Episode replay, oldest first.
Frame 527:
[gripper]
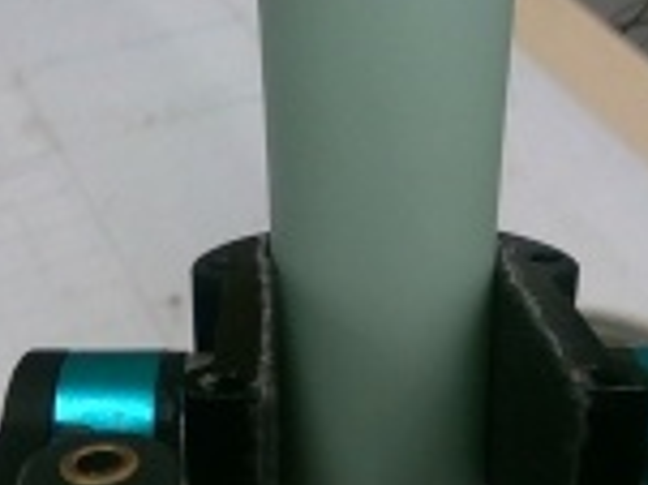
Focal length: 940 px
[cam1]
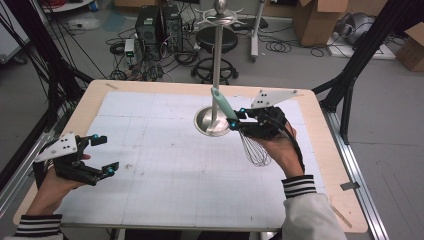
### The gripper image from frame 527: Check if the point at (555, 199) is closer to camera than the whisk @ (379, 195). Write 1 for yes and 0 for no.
0

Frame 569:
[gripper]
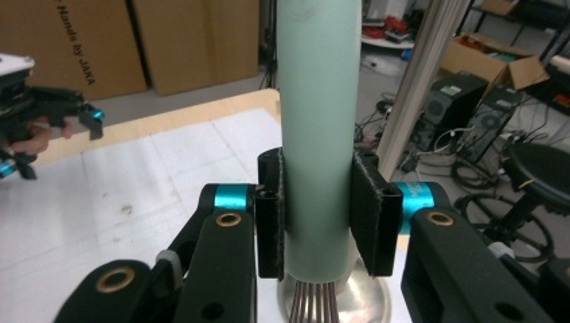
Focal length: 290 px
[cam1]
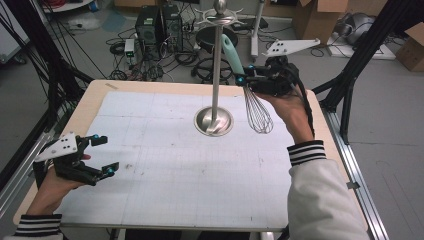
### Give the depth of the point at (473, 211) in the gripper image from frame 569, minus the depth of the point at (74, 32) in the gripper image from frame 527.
34.1 inches

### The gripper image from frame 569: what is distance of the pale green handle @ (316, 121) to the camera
~3.0 inches

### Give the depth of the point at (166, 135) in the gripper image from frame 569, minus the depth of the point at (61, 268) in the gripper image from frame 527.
8.9 inches

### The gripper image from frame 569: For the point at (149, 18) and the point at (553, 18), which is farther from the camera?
The point at (553, 18)

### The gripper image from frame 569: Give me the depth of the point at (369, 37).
~110.0 inches

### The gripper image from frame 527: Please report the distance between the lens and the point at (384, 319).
~3.3 inches

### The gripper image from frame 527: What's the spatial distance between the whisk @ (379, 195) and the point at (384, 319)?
~0.5 inches

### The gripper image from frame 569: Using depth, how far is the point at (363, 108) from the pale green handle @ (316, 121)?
~84.4 inches

